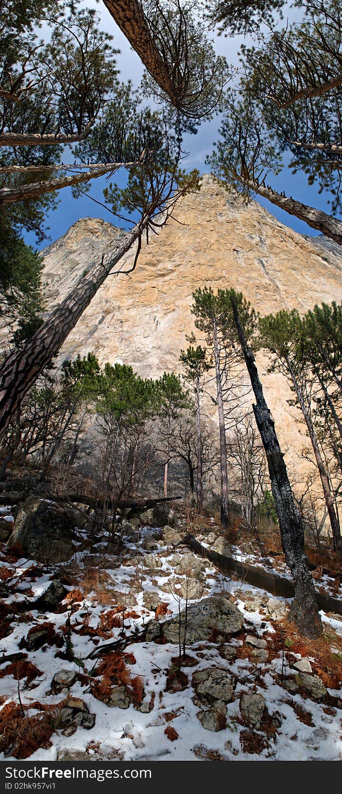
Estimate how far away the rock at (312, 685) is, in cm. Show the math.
Opposite edges: (298, 673), (323, 699)
Real size ≈ 35.3 cm
Size in the image = √((323 - 298)² + (699 - 673)²) = 36 px
Focal length ≈ 320 px
Depth = focal length · real size / size in the image = 320 · 35.3 / 36 = 313.8 cm
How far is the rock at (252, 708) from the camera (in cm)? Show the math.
Opposite edges: (252, 693), (252, 728)
Real size ≈ 29.4 cm
Size in the image = 728 - 693 = 35 px
Depth = focal length · real size / size in the image = 320 · 29.4 / 35 = 268.8 cm
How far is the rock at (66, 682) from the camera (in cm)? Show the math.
Opposite edges: (52, 680), (76, 680)
Real size ≈ 21.3 cm
Size in the image = 76 - 52 = 24 px
Depth = focal length · real size / size in the image = 320 · 21.3 / 24 = 284.0 cm
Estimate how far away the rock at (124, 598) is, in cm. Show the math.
Opposite edges: (112, 598), (136, 600)
Real size ≈ 35.0 cm
Size in the image = √((136 - 112)² + (600 - 598)²) = 24 px
Depth = focal length · real size / size in the image = 320 · 35.0 / 24 = 466.7 cm
